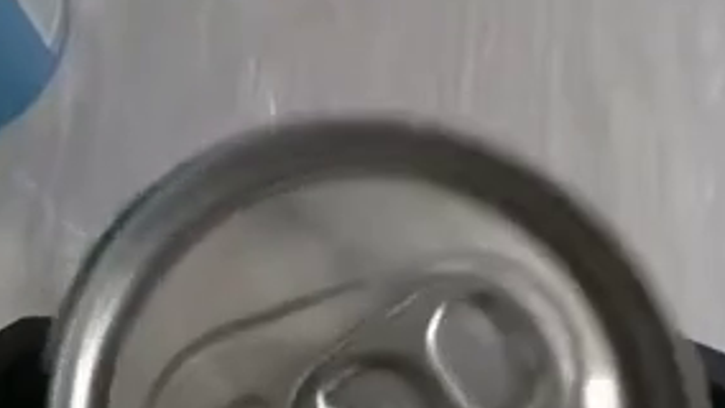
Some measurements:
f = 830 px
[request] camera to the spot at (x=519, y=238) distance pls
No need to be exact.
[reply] About 3 inches
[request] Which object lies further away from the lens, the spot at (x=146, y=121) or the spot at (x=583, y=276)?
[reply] The spot at (x=146, y=121)
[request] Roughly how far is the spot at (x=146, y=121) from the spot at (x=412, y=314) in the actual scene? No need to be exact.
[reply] About 6 inches
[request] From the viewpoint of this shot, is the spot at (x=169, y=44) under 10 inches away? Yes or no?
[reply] Yes
